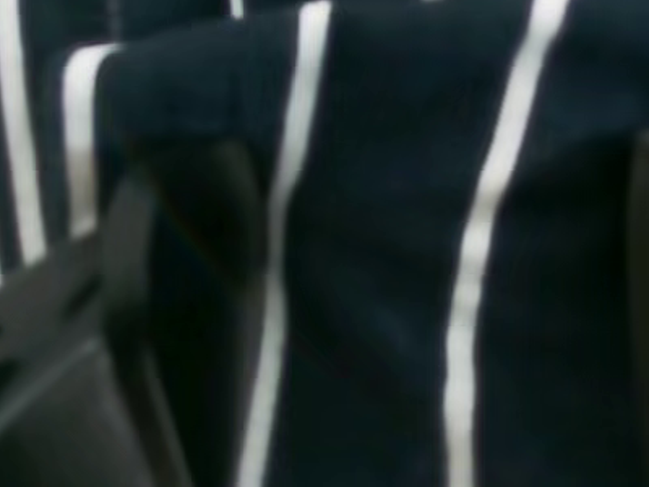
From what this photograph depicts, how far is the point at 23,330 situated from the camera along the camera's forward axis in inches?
3.36

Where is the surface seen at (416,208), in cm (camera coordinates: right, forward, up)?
(1.1, 10.6, 0.4)

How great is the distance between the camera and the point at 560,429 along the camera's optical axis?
0.350 feet

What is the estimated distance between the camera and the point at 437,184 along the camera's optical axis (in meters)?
0.105

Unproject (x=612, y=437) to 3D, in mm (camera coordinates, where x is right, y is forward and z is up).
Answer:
(36, 106, -24)

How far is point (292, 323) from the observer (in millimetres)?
112

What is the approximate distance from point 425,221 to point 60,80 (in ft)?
0.170

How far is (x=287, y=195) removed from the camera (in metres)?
0.109

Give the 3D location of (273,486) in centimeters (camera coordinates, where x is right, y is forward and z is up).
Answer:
(-0.6, 11.4, -3.1)

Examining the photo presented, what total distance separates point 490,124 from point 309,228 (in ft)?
0.084

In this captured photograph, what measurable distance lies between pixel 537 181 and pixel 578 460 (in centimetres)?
3.5

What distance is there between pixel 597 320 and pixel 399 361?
0.025 metres

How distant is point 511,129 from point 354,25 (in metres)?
0.022

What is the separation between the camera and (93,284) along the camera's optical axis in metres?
0.091

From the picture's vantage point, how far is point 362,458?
0.366 ft

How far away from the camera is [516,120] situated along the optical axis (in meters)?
0.102

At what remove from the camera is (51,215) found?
0.127 metres
